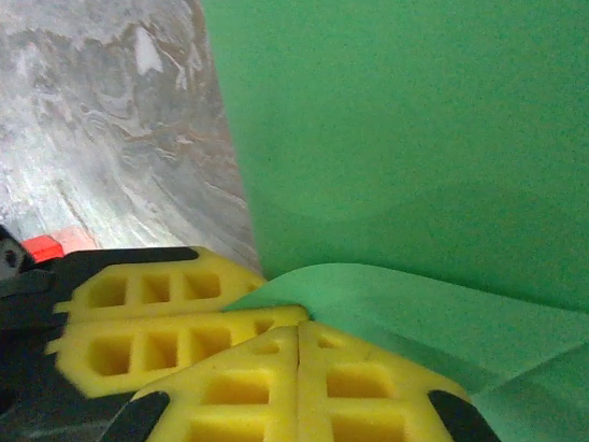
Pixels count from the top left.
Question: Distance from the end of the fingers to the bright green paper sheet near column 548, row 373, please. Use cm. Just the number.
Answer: 4.9

